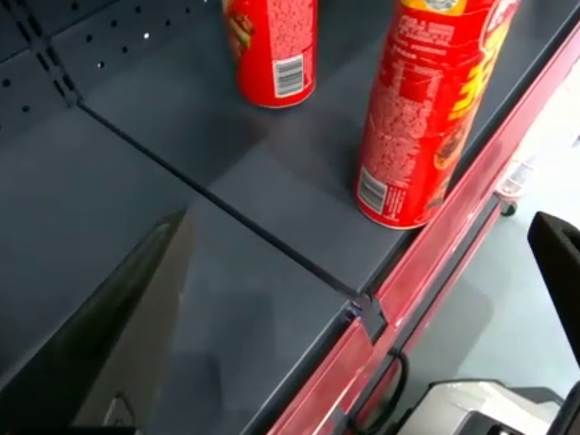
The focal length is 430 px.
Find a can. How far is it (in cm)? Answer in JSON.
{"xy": [446, 34], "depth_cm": 19.0}
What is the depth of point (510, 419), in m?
0.964
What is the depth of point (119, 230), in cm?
30.0
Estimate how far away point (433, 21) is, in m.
0.187
